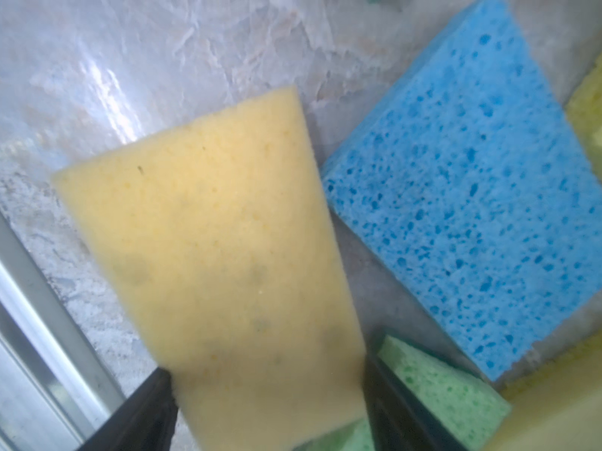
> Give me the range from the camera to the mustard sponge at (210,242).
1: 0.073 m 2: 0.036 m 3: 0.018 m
1: 0.073 m
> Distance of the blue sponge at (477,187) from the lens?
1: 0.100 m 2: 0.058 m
1: 0.100 m
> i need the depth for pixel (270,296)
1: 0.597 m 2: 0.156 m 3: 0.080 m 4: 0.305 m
3: 0.080 m
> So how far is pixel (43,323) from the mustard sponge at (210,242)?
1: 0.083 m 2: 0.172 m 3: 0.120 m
1: 0.083 m
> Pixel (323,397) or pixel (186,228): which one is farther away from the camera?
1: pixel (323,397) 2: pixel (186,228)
1: pixel (323,397)
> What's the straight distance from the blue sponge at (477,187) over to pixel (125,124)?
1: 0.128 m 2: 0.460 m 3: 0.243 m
1: 0.128 m
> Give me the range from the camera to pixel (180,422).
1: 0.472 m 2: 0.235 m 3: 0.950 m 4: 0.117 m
4: 0.117 m
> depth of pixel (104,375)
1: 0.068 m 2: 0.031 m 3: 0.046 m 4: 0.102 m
4: 0.102 m
